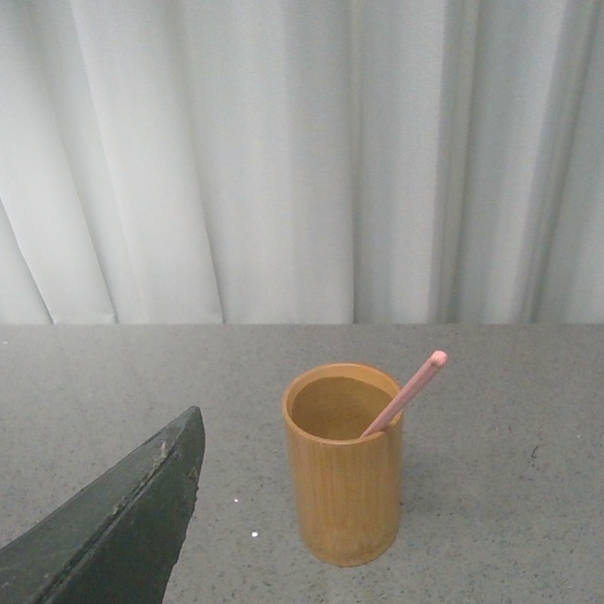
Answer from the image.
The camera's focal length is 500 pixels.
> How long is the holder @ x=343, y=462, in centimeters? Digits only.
15.0
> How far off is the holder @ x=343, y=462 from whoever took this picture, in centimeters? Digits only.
31.7
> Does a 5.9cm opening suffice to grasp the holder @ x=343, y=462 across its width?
No
